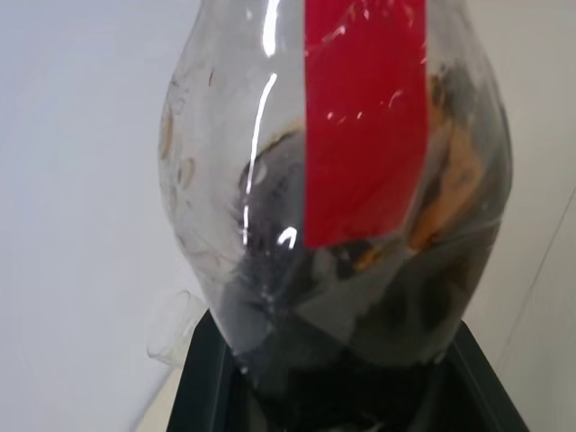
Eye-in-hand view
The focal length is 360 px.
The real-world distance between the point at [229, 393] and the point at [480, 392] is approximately 4.7 cm.
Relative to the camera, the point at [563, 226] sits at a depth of 26.6 cm.
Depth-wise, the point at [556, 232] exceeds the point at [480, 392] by 20.1 cm.
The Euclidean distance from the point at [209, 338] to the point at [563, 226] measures 29.6 cm.
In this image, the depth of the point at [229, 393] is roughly 6.4 cm.
